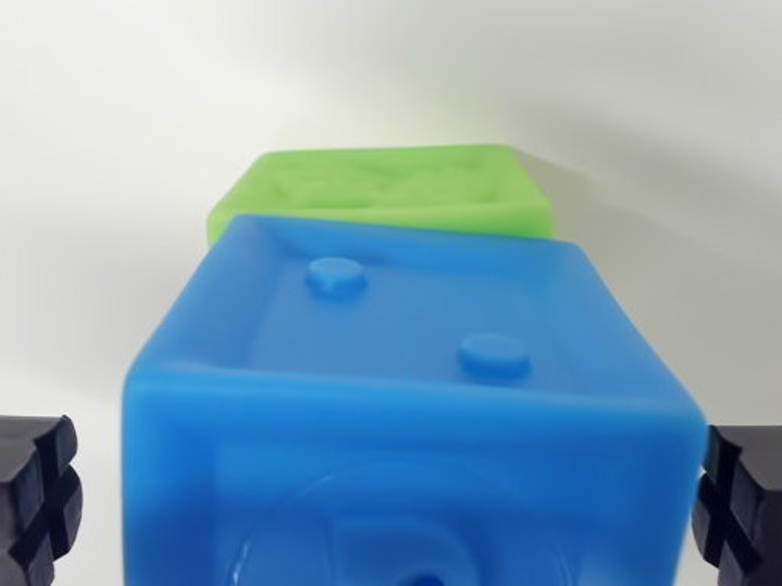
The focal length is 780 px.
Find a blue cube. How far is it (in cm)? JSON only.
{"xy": [380, 415], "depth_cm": 7.2}
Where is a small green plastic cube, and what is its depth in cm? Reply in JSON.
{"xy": [472, 187], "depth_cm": 13.4}
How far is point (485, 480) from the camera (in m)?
0.074
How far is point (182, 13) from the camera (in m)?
0.159
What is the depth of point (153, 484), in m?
0.071
